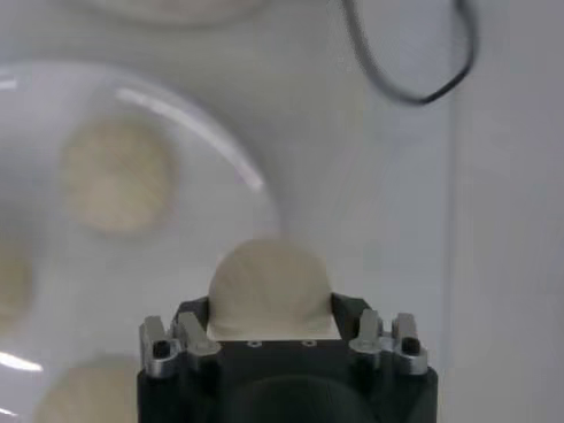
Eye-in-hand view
The camera sees pixel 563,399 at a depth of 18.5 inches.
Comparing pixel 526,187 and pixel 169,107, the smaller distance from the camera belongs to pixel 169,107.
Between pixel 525,298 and pixel 563,399, the distance is 5.4 inches.
In this image, pixel 511,292 is behind pixel 45,240 by roughly 7.2 inches.
Of pixel 247,94 and pixel 525,298, nearest the camera position is pixel 247,94.
As the crow flies, pixel 45,240 to pixel 247,94 is 7.9 inches.
Pixel 526,187 lies at a distance from pixel 169,107 of about 16.4 inches.
